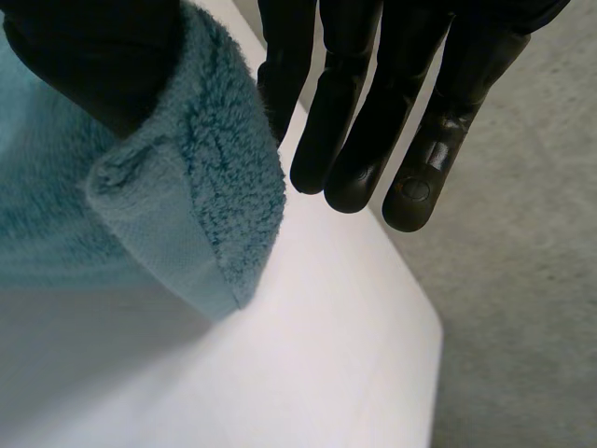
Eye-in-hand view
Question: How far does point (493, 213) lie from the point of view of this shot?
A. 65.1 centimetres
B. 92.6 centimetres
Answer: A.

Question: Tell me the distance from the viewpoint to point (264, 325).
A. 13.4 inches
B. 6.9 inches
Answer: A.

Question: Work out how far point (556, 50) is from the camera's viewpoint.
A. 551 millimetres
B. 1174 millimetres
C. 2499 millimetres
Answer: A.

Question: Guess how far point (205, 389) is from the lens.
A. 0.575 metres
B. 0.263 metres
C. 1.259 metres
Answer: B.

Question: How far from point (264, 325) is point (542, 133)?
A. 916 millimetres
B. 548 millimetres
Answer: B.

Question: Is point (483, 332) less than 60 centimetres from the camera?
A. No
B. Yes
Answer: A.

